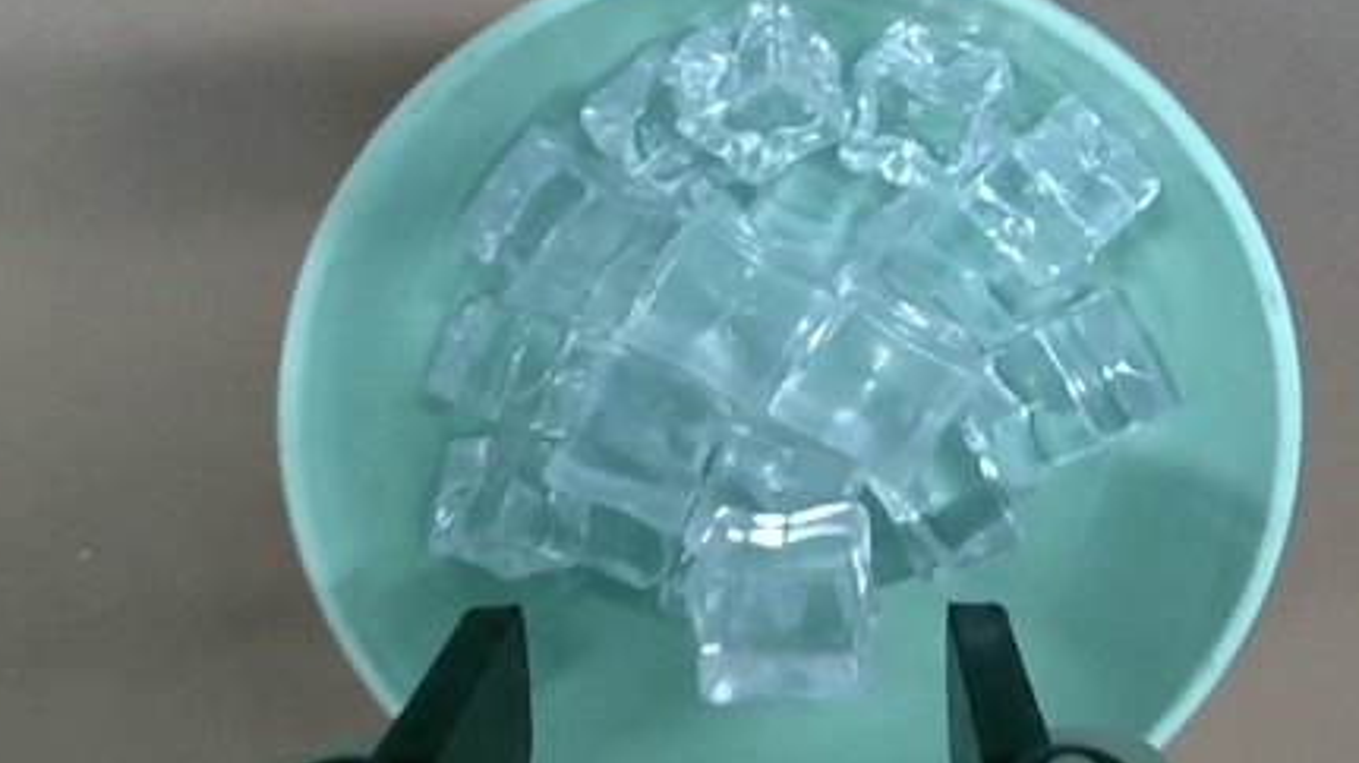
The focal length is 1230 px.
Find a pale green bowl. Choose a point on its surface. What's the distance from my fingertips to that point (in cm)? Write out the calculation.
Where the fingertips would meet: pixel (733, 663), depth: about 16.4 cm
Pale green bowl: pixel (1133, 584), depth: about 17.7 cm
Ahead = object depth - fingertip depth = 17.7 - 16.4 = 1.3 cm
Right of the fingertips: about 5.7 cm
Down from the fingertips: about -0.7 cm
Total distance = sqrt(ahead^2 + right^2 + down^2) = sqrt(1.3^2 + 5.7^2 + (-0.7)^2) = 5.9 cm
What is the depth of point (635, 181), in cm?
17.5
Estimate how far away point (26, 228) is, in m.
0.207
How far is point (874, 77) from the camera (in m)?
0.166
